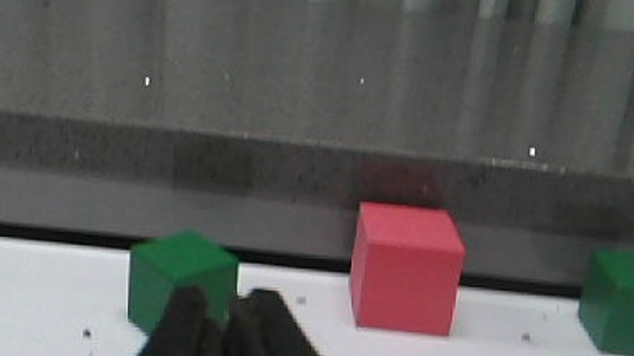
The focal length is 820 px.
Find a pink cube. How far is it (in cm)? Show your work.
Pixel: (407, 249)
Edge pixels: (399, 330), (414, 207)
Apparent span = √((414 - 399)² + (330 - 207)²) = 124 px
Physical span ≈ 8.4 cm
Distance from the camera = focal length × physical span / apparent span = 820 × 8.4 / 124 = 55.5 cm
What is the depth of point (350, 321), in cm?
53.4
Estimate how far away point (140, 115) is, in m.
0.589
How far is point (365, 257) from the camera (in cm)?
51.4
